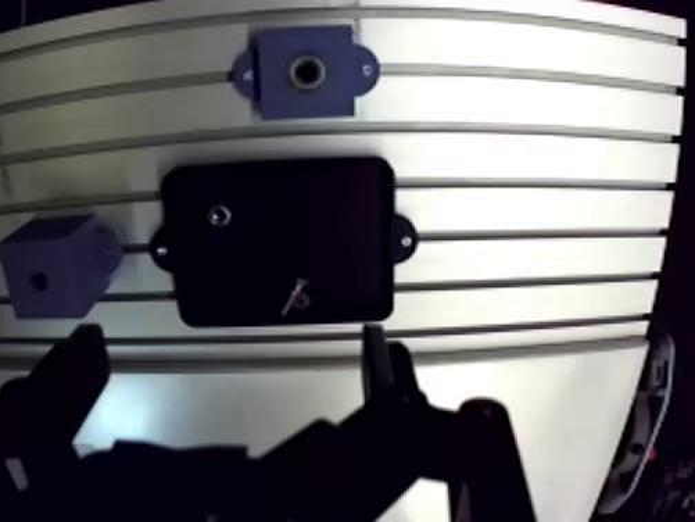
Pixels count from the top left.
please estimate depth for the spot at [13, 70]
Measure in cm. Looks like 40 cm.
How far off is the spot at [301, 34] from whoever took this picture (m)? About 0.39 m from the camera.
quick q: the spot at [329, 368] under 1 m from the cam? Yep
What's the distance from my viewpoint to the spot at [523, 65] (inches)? It's roughly 17 in from the lens.
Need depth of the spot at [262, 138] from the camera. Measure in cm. About 44 cm from the camera.
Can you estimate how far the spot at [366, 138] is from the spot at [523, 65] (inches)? My estimate is 6 in.
